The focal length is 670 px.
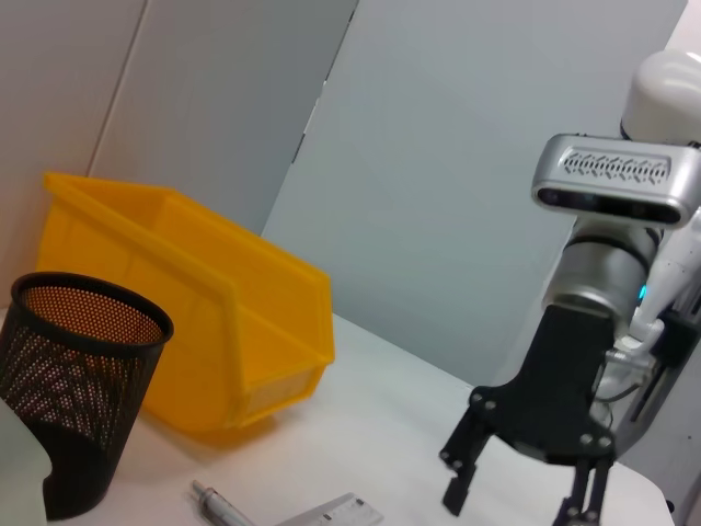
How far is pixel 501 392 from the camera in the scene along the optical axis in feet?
1.41

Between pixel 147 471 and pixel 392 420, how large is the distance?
285 millimetres

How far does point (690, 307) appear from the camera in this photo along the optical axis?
1.92 m

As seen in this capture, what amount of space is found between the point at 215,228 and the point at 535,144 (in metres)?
0.51

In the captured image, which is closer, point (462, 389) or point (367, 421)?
point (367, 421)

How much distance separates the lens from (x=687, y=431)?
74.89 inches

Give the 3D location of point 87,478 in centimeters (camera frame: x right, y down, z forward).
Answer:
(-13.3, 11.1, 35.0)

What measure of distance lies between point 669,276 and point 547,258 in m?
1.02

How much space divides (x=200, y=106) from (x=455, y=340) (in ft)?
1.66

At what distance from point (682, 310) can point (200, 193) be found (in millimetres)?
1653

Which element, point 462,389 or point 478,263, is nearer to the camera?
point 462,389

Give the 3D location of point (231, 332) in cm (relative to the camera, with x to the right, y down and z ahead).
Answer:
(-7.2, 4.4, 43.2)

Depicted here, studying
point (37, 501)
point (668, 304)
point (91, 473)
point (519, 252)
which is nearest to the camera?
point (37, 501)

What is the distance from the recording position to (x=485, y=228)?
0.93m

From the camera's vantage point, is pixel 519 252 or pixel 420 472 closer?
pixel 420 472

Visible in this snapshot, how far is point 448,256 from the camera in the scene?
0.94 m

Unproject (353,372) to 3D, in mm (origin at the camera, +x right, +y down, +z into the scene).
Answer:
(11, 116, 723)

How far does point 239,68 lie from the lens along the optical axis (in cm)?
68.9

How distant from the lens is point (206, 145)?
27.54 inches

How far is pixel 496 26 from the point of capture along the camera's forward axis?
0.87 m

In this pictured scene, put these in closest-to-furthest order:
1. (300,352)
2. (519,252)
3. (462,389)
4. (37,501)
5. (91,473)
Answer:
(37,501)
(91,473)
(300,352)
(462,389)
(519,252)

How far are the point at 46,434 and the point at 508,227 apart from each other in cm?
72.2

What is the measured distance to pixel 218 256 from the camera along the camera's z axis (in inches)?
23.03
